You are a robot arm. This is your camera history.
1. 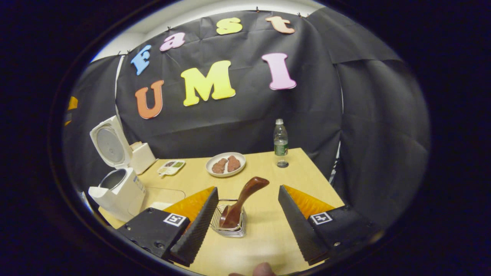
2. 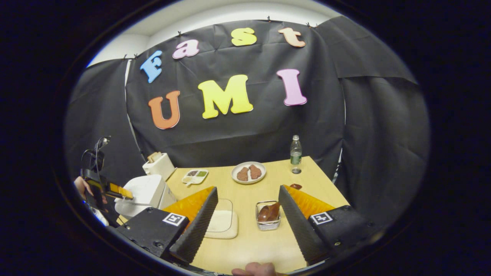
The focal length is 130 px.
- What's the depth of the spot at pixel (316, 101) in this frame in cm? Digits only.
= 74.5
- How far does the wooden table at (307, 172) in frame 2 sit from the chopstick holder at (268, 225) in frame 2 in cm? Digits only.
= 40.4
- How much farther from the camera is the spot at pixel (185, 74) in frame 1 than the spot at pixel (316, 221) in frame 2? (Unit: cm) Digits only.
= 59.2
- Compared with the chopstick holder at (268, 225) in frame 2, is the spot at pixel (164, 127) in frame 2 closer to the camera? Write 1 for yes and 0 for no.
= 0
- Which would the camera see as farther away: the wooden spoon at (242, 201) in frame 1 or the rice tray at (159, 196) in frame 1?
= rice tray
